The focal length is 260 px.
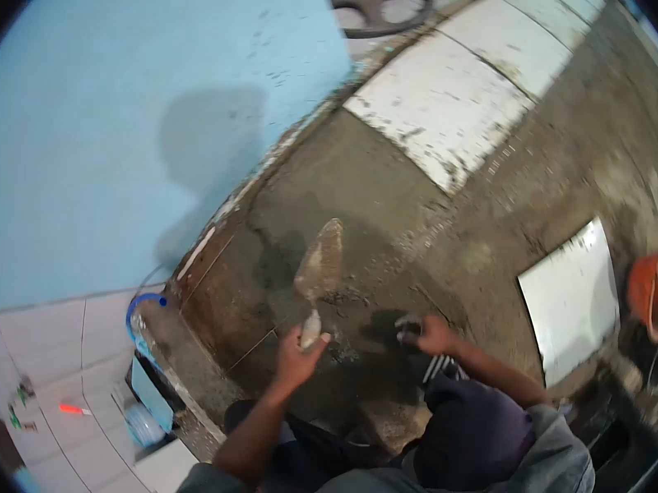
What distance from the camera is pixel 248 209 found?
0.707m

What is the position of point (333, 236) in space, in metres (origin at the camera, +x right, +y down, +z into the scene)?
(0.008, -0.019, 0.477)

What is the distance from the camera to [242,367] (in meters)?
0.773

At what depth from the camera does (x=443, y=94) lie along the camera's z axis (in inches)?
19.67

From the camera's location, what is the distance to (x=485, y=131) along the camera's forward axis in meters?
0.474

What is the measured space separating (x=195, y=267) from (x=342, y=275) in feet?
1.734

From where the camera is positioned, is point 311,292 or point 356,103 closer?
point 311,292

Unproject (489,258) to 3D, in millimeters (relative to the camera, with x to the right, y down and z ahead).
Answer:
(390, 28, 530)

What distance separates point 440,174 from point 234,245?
0.613 m

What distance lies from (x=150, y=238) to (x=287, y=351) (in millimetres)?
505

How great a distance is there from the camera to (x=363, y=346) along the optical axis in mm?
639

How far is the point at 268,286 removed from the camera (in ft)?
2.354

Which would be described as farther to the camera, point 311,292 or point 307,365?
point 311,292

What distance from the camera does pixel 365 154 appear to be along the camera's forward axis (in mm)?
564

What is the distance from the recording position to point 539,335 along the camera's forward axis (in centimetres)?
46.1

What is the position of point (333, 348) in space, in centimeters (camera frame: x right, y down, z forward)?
(1.1, 28.0, 66.1)

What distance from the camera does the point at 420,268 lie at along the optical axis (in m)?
0.582

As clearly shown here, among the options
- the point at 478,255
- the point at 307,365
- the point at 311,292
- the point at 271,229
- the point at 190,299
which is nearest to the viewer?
the point at 307,365

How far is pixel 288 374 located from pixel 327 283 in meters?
0.194

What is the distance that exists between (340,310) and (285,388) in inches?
11.25

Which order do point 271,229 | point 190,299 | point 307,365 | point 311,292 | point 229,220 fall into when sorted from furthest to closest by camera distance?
point 190,299
point 229,220
point 271,229
point 311,292
point 307,365

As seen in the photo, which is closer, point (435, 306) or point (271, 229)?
point (435, 306)

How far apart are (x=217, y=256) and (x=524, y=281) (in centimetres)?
88.1
